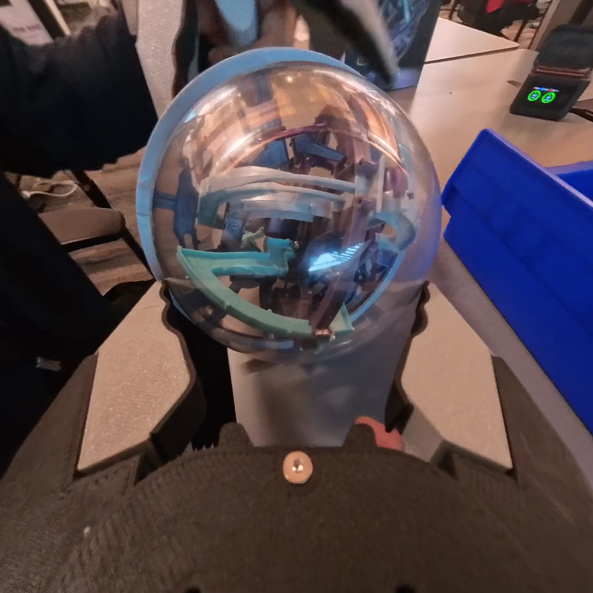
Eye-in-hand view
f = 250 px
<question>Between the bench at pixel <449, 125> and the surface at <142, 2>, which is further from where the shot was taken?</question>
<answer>The bench at pixel <449, 125> sits farther back.</answer>
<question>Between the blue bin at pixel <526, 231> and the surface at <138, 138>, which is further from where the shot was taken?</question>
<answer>The surface at <138, 138> sits farther back.</answer>
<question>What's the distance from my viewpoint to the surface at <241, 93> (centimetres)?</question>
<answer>9.6 centimetres or so.</answer>
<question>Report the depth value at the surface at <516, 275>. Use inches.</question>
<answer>Somewhere near 7.2 inches.</answer>
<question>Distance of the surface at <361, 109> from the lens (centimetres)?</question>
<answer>I'd say 9.9 centimetres.</answer>
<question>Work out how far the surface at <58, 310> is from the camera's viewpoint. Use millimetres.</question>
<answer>The camera is 266 millimetres from the surface at <58, 310>.</answer>
